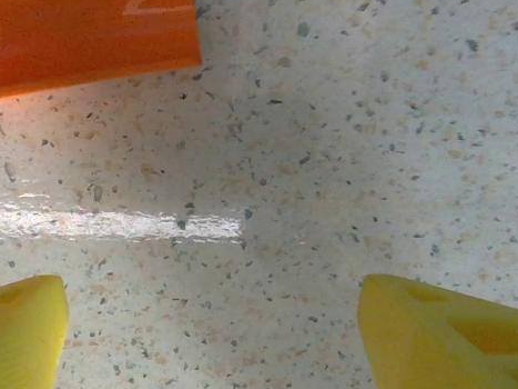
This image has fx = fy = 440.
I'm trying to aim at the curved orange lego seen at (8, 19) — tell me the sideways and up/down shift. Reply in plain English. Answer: Along its own axes, the gripper should go toward the curved orange lego seen at (8, 19) by 4.7 centimeters to the left and 5.2 centimeters up.
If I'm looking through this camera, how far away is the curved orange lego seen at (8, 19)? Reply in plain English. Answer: The picture puts the curved orange lego seen at (8, 19) at a depth of 9.8 centimeters.
